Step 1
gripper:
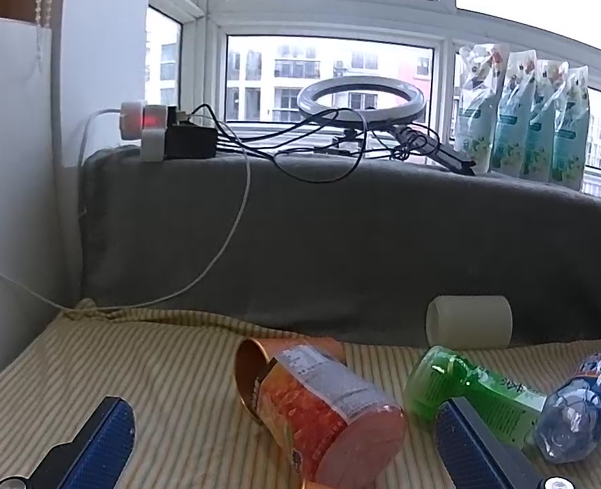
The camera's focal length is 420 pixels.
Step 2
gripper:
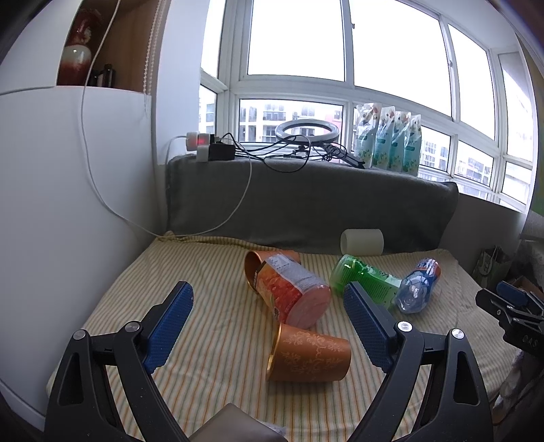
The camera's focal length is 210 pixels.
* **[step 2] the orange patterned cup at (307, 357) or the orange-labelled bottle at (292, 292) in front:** The orange patterned cup.
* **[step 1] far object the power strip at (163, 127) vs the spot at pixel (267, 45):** The spot at pixel (267, 45).
